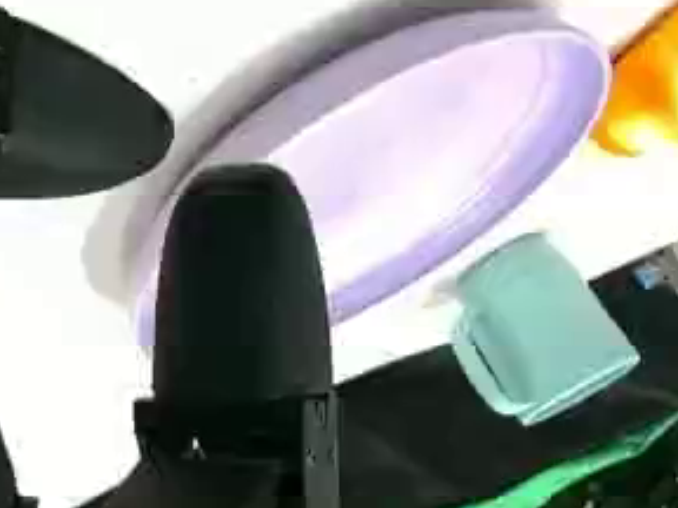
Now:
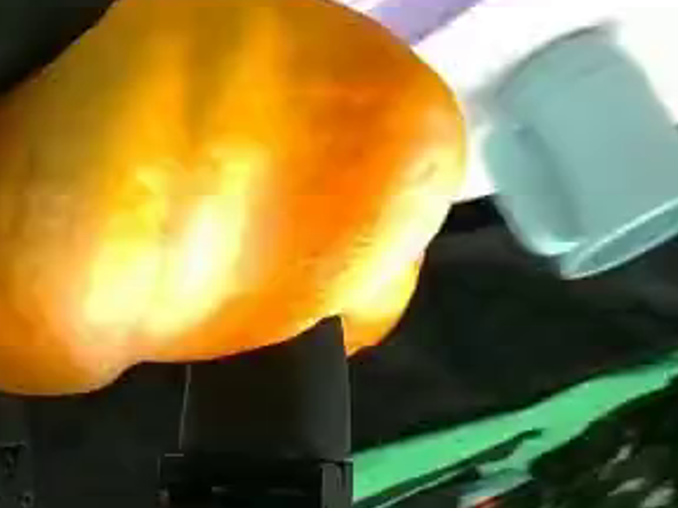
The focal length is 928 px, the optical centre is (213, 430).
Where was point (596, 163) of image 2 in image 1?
[541, 342]
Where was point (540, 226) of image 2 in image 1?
[500, 392]
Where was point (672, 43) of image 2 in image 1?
[594, 228]
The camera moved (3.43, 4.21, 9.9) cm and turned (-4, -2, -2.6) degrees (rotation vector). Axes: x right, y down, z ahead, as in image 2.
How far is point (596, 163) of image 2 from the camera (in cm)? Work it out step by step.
In image 1: (541, 342)
Lens distortion: small
Corrected for the turn = (541, 342) rotated by (4, 2, 2.6) degrees = (586, 291)
Shift in y = 291 - 163 = 128 px
Pixels from centre = 291 - 430 = -139 px
Depth = (focal length * move down - pixels from centre * move ahead) / shift = (928 * 4.21 - (-139) * 9.9) / 128 = (3906.88 - (-1376.1)) / 128 = 5282.98 / 128 = 41.3 cm
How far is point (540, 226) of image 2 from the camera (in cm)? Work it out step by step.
In image 1: (500, 392)
Lens distortion: small
Corrected for the turn = (500, 392) rotated by (4, 2, 2.6) degrees = (540, 340)
Shift in y = 340 - 226 = 114 px
Pixels from centre = 340 - 430 = -90 px
Depth = (focal length * move down - pixels from centre * move ahead) / shift = (928 * 4.21 - (-90) * 9.9) / 114 = (3906.88 - (-891)) / 114 = 4797.88 / 114 = 42.1 cm
